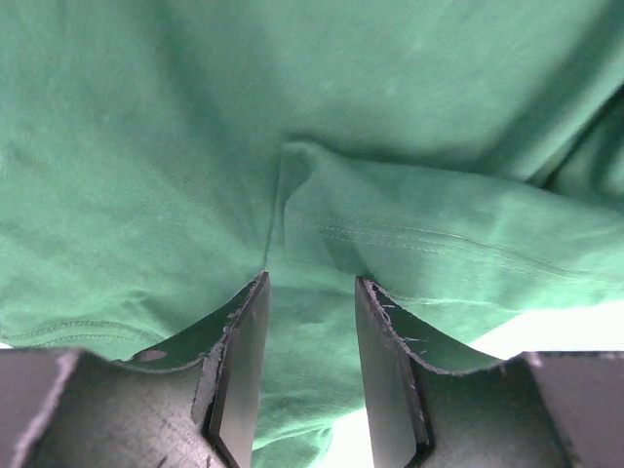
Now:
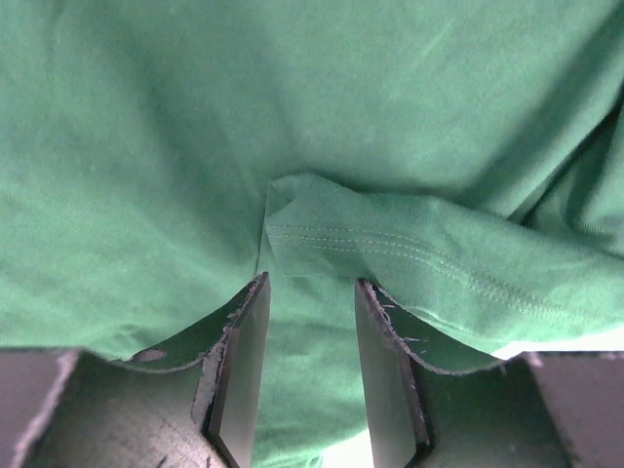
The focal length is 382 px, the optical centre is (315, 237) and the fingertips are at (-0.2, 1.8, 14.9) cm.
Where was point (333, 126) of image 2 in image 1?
[352, 78]
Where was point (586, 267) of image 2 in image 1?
[613, 233]
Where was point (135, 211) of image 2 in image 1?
[148, 165]
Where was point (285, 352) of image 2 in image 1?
[299, 319]
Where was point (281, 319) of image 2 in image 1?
[295, 286]
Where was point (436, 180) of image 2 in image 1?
[458, 137]
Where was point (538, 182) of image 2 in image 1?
[563, 140]
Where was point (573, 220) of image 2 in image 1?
[599, 182]
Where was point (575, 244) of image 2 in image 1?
[602, 208]
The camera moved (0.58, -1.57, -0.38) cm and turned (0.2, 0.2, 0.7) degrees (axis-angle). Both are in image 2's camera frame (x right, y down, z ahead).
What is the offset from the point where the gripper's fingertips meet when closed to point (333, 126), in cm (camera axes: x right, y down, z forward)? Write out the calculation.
In image 1: (352, 78)
Lens distortion: small
Corrected for the turn = (352, 78) rotated by (-0.2, -0.2, -0.7) degrees = (349, 79)
Disparity in y = 79 − 126 = -47 px
Pixels from centre = 79 − 237 = -158 px
Depth = (focal length × move down − pixels from centre × move ahead) ÷ disparity = (382 × (-1.57) − (-158) × (-0.38)) ÷ (-47) = (-599.74 − 60.04) ÷ (-47) = -659.78 ÷ (-47) = 14.0 cm
Right of the camera = (x − centre x) × depth ÷ focal length = (333 − 315) × 14.0 ÷ 382 = 0.7 cm
Down from the camera = (y − centre y) × depth ÷ focal length = (126 − 237) × 14.0 ÷ 382 = -4.1 cm
From the fingertips = (right, down, depth) − fingertips = (0.7, -4.1, 14.0) − (-0.2, 1.8, 14.9) = (0.9, -5.9, -0.9) cm
Is that point where the fingertips would close? no
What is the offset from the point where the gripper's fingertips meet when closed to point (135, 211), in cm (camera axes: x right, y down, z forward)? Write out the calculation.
In image 1: (148, 165)
Lens distortion: small
Corrected for the turn = (148, 165) rotated by (-0.2, -0.2, -0.7) degrees = (146, 168)
Disparity in y = 168 − 211 = -43 px
Pixels from centre = 168 − 237 = -69 px
Depth = (focal length × move down − pixels from centre × move ahead) ÷ disparity = (382 × (-1.57) − (-69) × (-0.38)) ÷ (-43) = (-599.74 − 26.22) ÷ (-43) = -625.96 ÷ (-43) = 14.6 cm
Right of the camera = (x − centre x) × depth ÷ focal length = (135 − 315) × 14.6 ÷ 382 = -6.9 cm
Down from the camera = (y − centre y) × depth ÷ focal length = (211 − 237) × 14.6 ÷ 382 = -1.0 cm
From the fingertips = (right, down, depth) − fingertips = (-6.9, -1.0, 14.6) − (-0.2, 1.8, 14.9) = (-6.7, -2.8, -0.3) cm
Is that point where the fingertips would close? no
